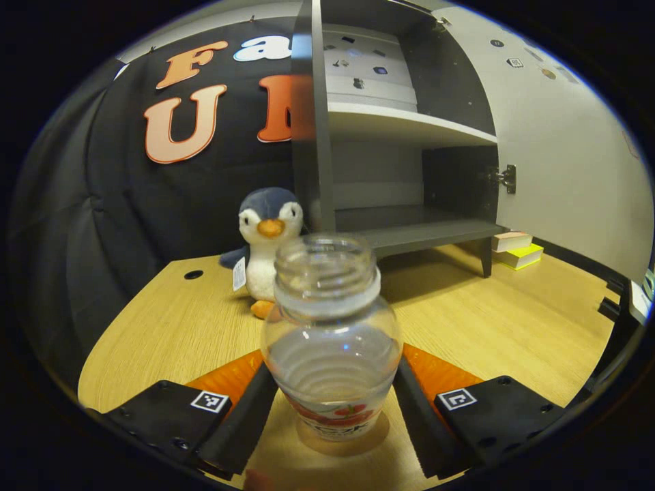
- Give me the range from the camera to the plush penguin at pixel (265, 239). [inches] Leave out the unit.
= 12.1
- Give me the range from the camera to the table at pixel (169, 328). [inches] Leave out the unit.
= 10.8
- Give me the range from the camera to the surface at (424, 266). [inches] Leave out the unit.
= 18.0
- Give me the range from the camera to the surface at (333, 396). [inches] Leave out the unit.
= 3.0
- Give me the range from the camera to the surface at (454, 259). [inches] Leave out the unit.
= 18.8
